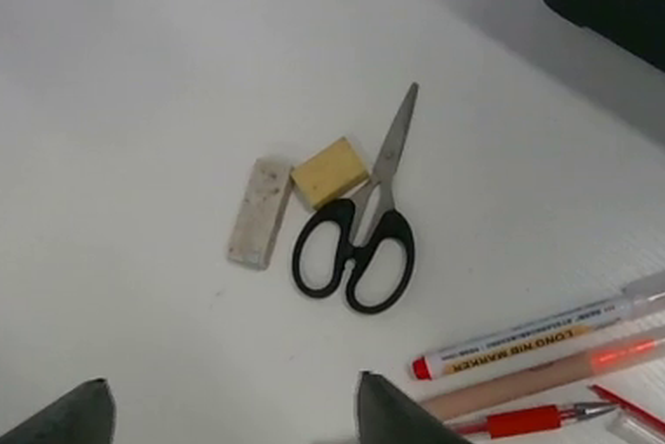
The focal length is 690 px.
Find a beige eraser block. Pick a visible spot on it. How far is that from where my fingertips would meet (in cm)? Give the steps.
Where the fingertips would meet: at (233, 392), depth ≈ 14.9 cm
Beige eraser block: at (333, 171), depth ≈ 33.2 cm
Forward = object depth - fingertip depth = 33.2 - 14.9 = 18.3 cm
Right of the fingertips ≈ 4.2 cm
Down from the fingertips ≈ -8.2 cm
Straight-line distance = √(forward² + right² + down²) = √(18.3² + 4.2² + (-8.2)²) = 20.5 cm
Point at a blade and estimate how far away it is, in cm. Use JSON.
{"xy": [387, 162], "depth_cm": 33.3}
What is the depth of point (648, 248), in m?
0.289
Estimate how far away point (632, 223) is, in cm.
29.2
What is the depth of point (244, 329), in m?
0.345
